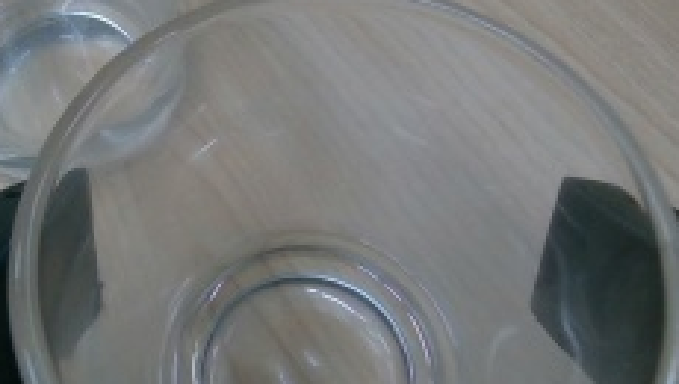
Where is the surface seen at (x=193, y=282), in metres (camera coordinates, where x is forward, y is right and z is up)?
(0.142, -0.033, -0.020)

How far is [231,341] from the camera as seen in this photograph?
0.464 ft

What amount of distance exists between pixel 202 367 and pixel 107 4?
4.41 inches

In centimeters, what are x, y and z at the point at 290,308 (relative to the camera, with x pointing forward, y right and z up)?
(14.8, -1.2, -2.7)

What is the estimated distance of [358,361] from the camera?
140 millimetres

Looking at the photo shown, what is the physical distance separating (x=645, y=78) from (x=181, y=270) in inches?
5.66

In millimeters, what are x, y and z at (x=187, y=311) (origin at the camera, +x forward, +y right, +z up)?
(140, -34, -27)

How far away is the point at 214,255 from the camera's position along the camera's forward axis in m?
0.14

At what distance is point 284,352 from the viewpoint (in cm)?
14.1

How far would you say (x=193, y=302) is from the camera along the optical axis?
142mm

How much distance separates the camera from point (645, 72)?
0.20 metres

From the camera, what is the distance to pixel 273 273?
15.1 centimetres

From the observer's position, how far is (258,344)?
0.465 feet

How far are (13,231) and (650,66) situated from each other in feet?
0.61

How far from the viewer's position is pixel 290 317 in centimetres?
14.6
